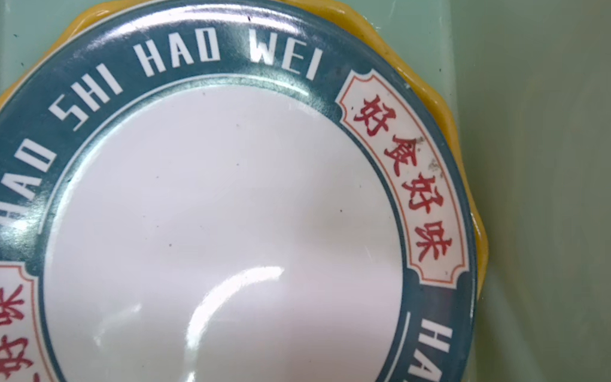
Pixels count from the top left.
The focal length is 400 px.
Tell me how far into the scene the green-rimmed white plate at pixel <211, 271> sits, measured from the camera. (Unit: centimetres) 15.6 cm
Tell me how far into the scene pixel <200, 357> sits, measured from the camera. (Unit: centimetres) 15.2 cm
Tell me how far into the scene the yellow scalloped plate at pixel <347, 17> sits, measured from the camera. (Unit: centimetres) 14.9 cm
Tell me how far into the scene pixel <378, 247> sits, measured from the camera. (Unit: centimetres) 14.5 cm
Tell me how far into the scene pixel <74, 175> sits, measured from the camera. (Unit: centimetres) 15.5 cm
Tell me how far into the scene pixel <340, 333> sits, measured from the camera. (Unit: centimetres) 14.7 cm
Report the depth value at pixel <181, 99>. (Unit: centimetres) 15.5 cm
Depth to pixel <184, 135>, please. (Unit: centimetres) 15.6 cm
